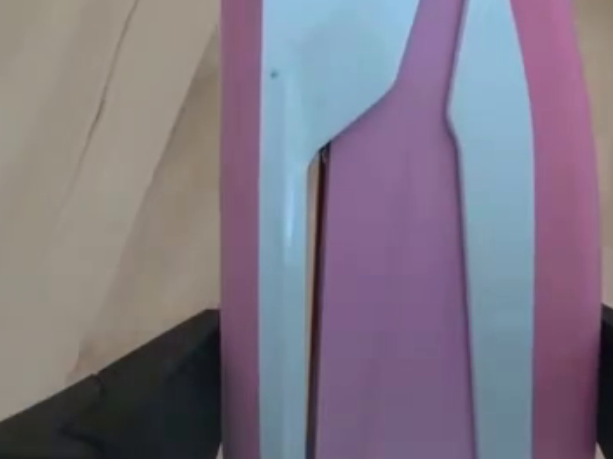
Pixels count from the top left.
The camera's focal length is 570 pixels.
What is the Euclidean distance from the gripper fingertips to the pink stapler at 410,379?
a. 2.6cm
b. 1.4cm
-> a
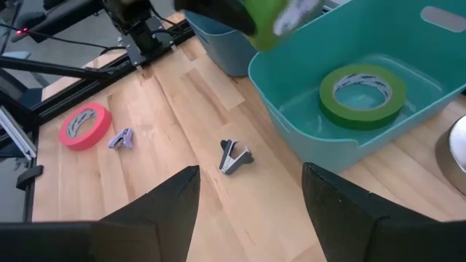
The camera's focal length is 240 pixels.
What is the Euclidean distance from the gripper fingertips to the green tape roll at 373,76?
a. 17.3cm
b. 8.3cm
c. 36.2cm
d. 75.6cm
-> c
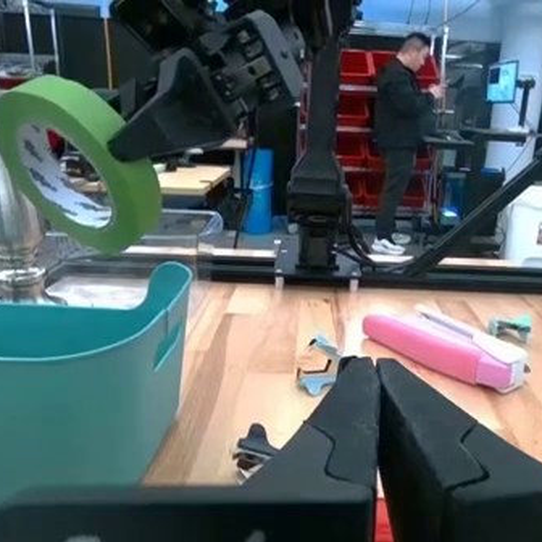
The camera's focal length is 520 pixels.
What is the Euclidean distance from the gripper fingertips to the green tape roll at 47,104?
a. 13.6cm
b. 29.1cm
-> b
